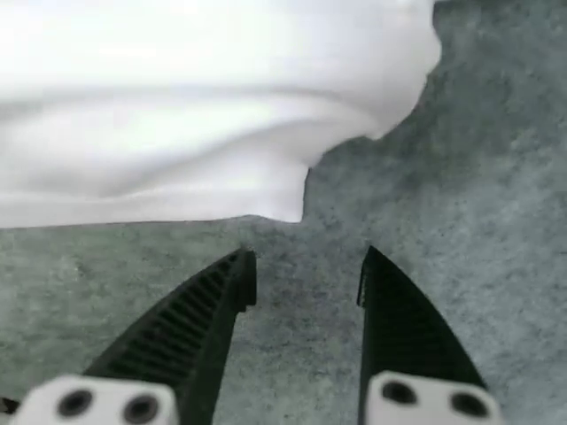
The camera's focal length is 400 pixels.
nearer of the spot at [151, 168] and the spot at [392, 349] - the spot at [392, 349]
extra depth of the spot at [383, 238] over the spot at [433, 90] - 38 millimeters
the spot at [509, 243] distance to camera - 159 millimeters
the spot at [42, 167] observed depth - 119 millimeters
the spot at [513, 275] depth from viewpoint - 172 millimeters
